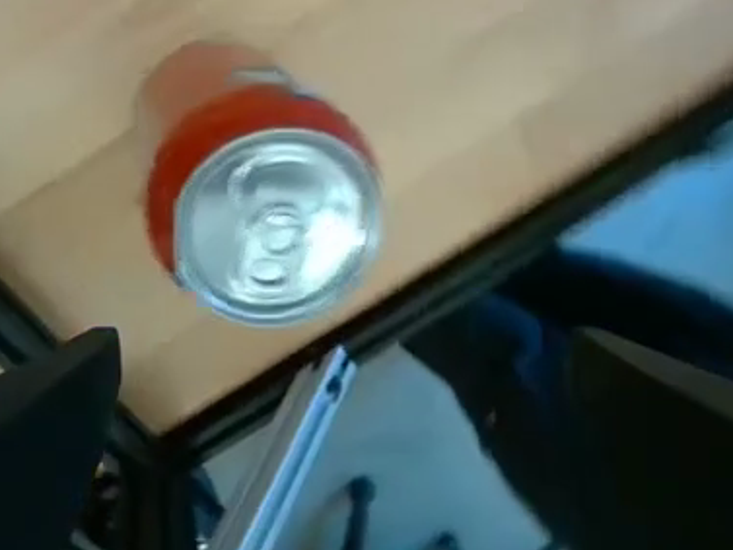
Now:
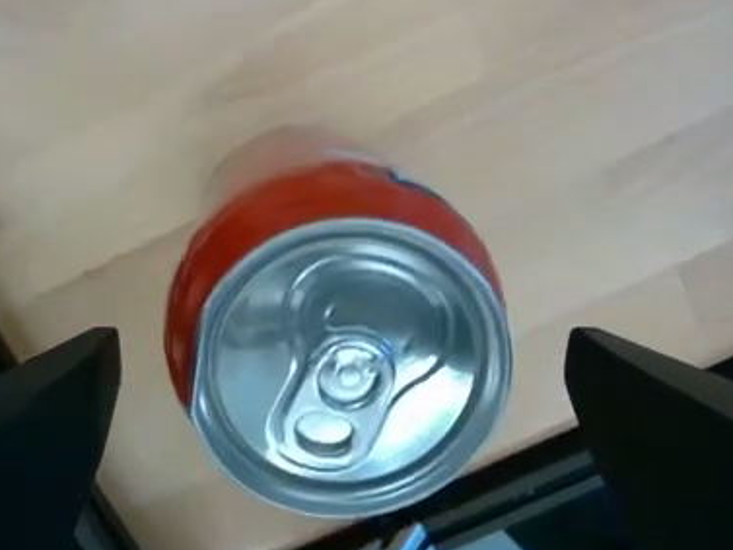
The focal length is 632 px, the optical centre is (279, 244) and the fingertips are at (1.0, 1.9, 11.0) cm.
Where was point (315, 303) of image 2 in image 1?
[247, 190]
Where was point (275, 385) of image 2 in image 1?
[230, 248]
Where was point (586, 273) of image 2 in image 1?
[444, 132]
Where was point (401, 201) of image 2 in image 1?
[299, 111]
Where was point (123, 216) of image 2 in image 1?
[68, 134]
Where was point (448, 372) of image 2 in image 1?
[340, 223]
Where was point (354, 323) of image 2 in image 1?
[277, 199]
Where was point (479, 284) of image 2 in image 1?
[353, 163]
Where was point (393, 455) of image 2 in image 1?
[314, 282]
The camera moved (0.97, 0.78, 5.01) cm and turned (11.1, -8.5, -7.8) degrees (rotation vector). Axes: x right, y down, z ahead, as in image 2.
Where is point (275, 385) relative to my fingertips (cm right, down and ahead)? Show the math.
Same point in image 1: (230, 248)
Lens distortion: small
Corrected for the turn = (230, 248) rotated by (-11.1, 8.5, 7.8) degrees = (315, 372)
Disparity in x = 315 - 275 = 40 px
Pixels from centre = 315 - 279 = 36 px
Depth = (focal length * move right - pixels from centre * move ahead) / disparity = (632 * 0.97 - 36 * 5.01) / 40 = (613.04 - 180.36) / 40 = 432.68 / 40 = 10.8 cm
Right of the camera = (x - centre x) * depth / focal length = (275 - 279) * 10.8 / 632 = -0.1 cm
Down from the camera = (y - centre y) * depth / focal length = (385 - 244) * 10.8 / 632 = 2.4 cm
Offset = (right, down, depth) - fingertips = (-0.1, 2.4, 10.8) - (1.0, 1.9, 11.0) = (-1.1, 0.5, -0.2) cm
Between the fingers? yes
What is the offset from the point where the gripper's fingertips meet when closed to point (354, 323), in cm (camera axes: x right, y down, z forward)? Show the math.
Same point in image 1: (277, 199)
Lens distortion: small
Corrected for the turn = (277, 199) rotated by (-11.1, 8.5, 7.8) degrees = (369, 329)
Disparity in x = 369 - 354 = 15 px
Pixels from centre = 369 - 279 = 90 px
Depth = (focal length * move right - pixels from centre * move ahead) / disparity = (632 * 0.97 - 90 * 5.01) / 15 = (613.04 - 450.9) / 15 = 162.14 / 15 = 10.8 cm
Right of the camera = (x - centre x) * depth / focal length = (354 - 279) * 10.8 / 632 = 1.3 cm
Down from the camera = (y - centre y) * depth / focal length = (323 - 244) * 10.8 / 632 = 1.4 cm
Offset = (right, down, depth) - fingertips = (1.3, 1.4, 10.8) - (1.0, 1.9, 11.0) = (0.3, -0.5, -0.2) cm
Between the fingers? yes
